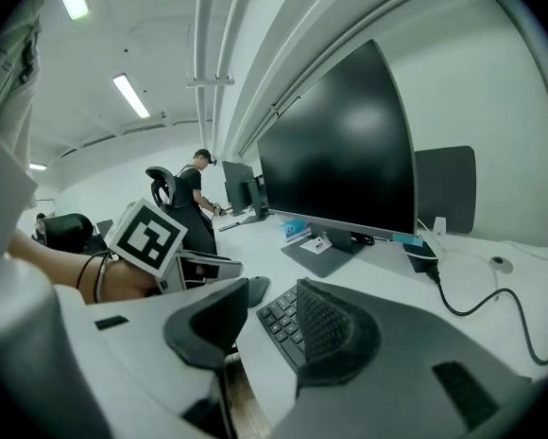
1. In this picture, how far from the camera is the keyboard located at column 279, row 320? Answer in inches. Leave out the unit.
9
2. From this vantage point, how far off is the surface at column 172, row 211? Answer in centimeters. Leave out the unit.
41
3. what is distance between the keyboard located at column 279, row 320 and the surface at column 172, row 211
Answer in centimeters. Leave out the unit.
44
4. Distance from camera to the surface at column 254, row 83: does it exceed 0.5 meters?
Yes
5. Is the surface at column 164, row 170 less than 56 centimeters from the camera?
Yes
